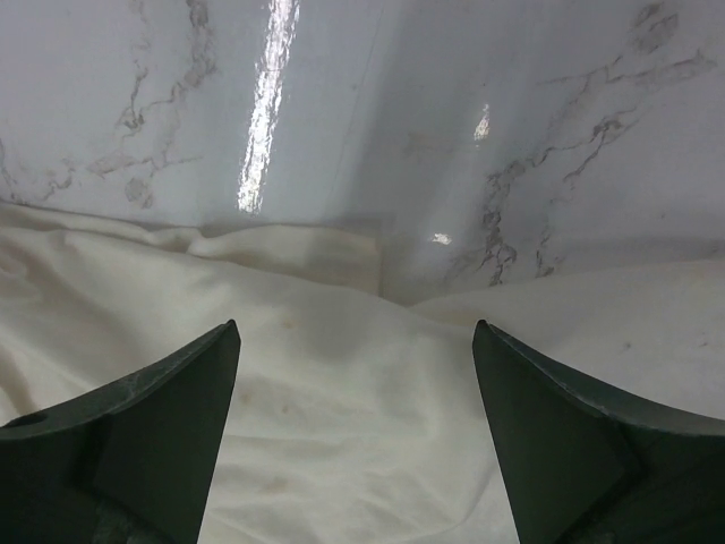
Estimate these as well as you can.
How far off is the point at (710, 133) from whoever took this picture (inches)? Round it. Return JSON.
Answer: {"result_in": 6}
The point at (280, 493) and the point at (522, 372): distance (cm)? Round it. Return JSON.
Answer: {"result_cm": 18}
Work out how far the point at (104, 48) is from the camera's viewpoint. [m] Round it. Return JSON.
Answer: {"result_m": 0.16}
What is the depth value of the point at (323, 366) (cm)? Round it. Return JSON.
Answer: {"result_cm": 18}
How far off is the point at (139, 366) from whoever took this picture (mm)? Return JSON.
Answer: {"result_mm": 235}
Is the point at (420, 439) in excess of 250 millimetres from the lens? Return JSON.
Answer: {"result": false}
